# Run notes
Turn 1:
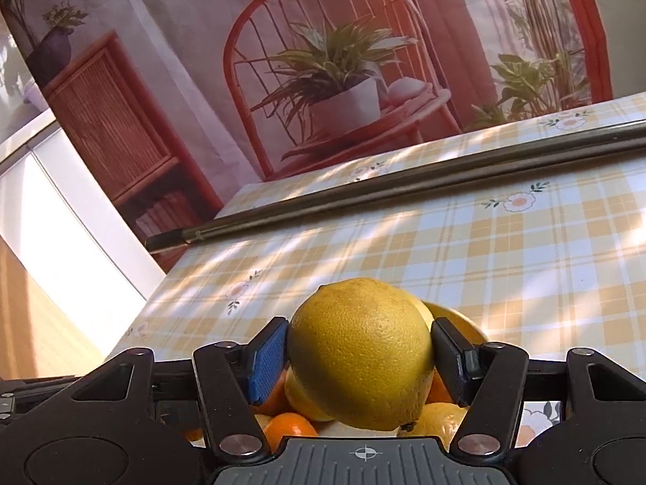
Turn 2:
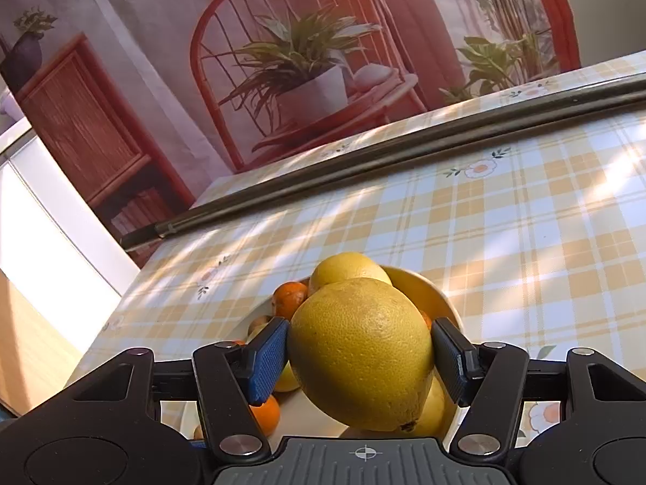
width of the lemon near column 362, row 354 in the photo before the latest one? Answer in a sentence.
To fit around the lemon near column 362, row 354 in the photo before the latest one, the fingers should spread 1.8 inches.

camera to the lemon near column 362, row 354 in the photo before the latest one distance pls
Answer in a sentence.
The range from the camera to the lemon near column 362, row 354 in the photo before the latest one is 4.5 inches.

